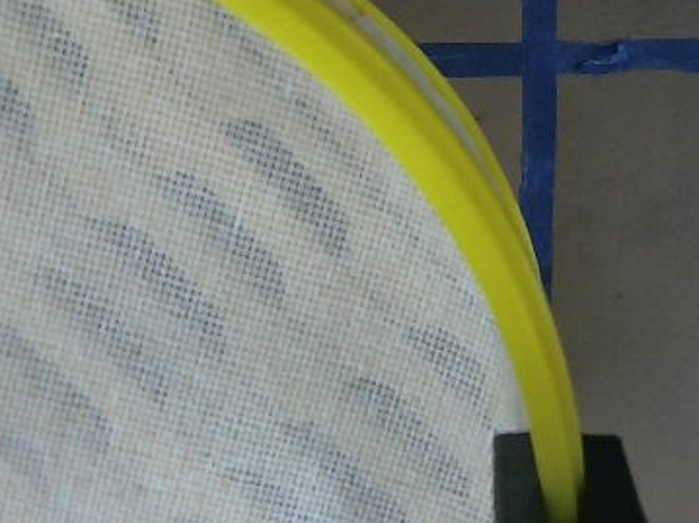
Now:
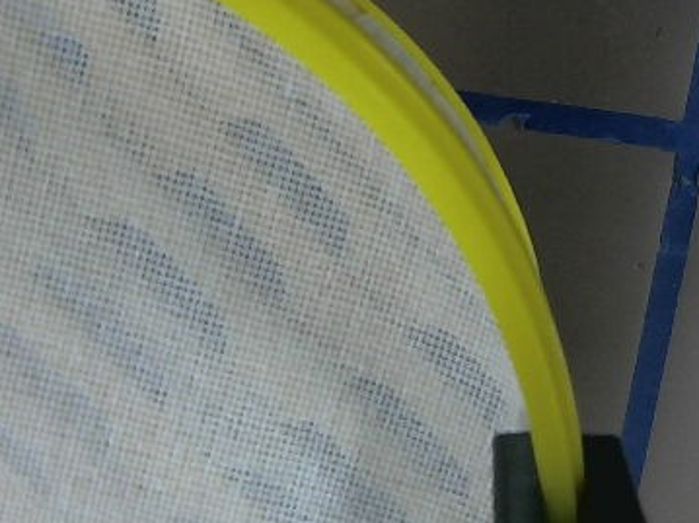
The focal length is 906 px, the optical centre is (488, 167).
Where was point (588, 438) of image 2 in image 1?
on the gripper
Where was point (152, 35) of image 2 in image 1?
moved
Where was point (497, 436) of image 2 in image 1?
moved
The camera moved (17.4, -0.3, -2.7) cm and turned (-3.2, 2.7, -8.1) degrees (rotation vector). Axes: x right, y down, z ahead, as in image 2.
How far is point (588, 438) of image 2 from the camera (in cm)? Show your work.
In image 1: it moves with the camera, so can't triangulate
Estimated depth ≈ 15.8 cm
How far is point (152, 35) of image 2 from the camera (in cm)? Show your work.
In image 1: it moved, so can't triangulate
Estimated depth ≈ 14.9 cm
